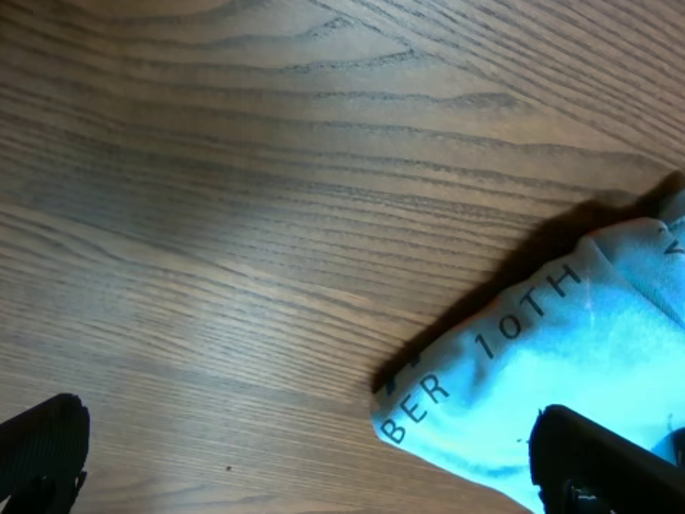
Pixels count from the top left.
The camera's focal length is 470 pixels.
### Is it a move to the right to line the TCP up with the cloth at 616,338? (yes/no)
Yes.

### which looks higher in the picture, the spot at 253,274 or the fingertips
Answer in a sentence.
In the picture, the spot at 253,274 appears higher than the fingertips.

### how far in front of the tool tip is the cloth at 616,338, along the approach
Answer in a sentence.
The axial distance from the jaws to the cloth at 616,338 is 12.0 cm.

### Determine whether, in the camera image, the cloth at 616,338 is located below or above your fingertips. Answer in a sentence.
In the camera image, the cloth at 616,338 is above the fingertips.

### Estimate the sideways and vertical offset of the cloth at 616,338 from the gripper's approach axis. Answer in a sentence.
The gripper should go 15.1 cm to the right and 6.7 cm down.

